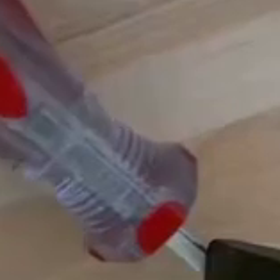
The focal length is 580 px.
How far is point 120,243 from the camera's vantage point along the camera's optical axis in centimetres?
10.1

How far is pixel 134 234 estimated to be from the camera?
0.328ft

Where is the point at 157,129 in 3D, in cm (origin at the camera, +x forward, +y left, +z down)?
(11.6, -0.3, -0.2)

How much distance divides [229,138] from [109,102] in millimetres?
25

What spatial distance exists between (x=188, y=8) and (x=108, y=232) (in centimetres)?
4.4

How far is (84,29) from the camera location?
0.353ft

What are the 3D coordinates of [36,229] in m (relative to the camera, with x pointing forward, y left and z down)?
(0.114, 0.021, 0.018)

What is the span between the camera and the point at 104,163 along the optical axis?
9.5 cm

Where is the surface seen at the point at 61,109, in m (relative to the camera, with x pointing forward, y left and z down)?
(0.091, 0.013, -0.005)

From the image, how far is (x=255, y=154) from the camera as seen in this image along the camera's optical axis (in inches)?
4.81

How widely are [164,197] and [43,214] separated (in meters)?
0.027

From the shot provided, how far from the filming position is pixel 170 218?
0.101 meters

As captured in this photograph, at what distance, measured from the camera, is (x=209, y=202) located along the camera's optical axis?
0.122 meters

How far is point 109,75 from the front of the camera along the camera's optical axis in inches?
4.35

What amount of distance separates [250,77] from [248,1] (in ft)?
0.047

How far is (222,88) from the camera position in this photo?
0.384 feet
